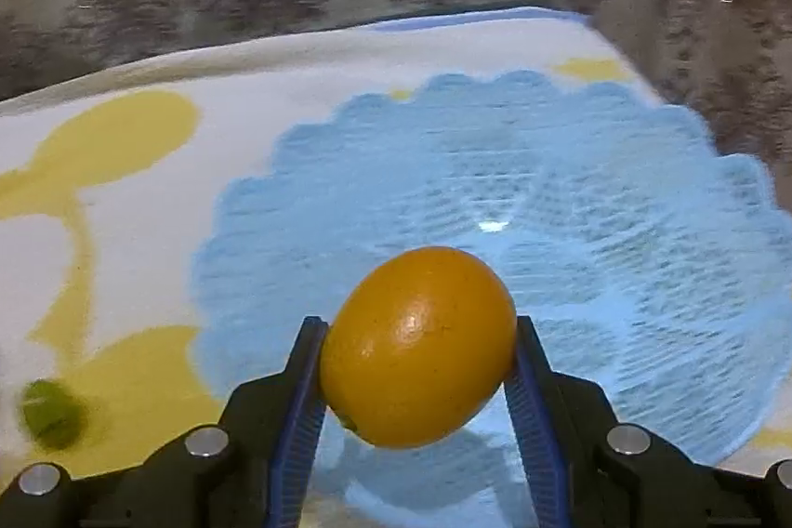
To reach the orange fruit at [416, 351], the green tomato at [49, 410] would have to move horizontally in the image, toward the right.
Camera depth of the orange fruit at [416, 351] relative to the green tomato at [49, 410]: closer.
